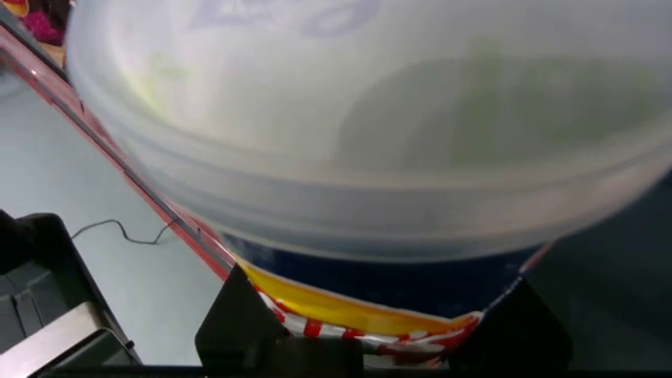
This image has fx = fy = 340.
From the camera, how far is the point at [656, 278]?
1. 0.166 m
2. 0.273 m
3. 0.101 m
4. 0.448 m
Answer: 2.
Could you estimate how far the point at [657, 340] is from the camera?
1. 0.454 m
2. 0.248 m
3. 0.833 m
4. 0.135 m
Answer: 2.
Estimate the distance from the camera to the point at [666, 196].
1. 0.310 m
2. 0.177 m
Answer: 1.
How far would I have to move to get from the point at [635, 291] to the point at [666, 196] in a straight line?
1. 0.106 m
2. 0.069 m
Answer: 1.
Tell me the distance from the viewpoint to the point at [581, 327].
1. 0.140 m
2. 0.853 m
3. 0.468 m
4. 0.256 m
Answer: 4.
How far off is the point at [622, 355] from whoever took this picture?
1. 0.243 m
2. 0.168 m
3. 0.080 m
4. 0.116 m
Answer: 1.
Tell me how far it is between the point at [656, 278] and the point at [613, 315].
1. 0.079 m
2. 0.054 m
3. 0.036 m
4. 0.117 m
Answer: 2.
